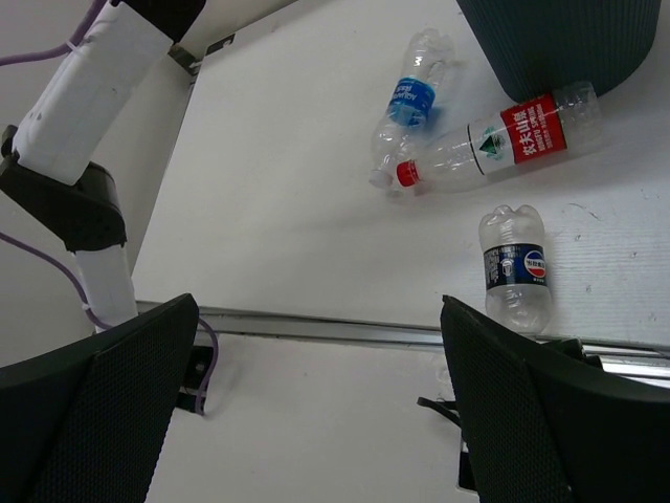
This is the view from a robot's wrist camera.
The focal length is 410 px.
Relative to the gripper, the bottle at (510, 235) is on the right.
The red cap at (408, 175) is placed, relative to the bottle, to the left in this shot.
